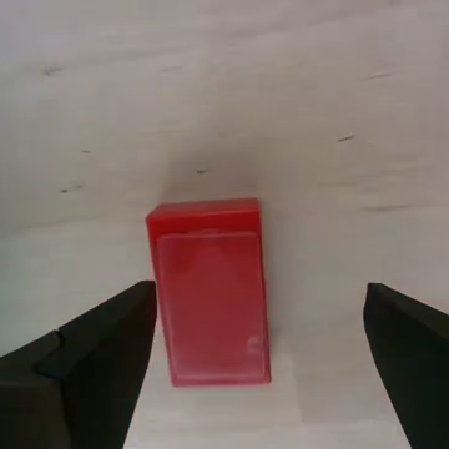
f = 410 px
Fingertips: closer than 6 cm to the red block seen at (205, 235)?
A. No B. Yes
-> B. Yes
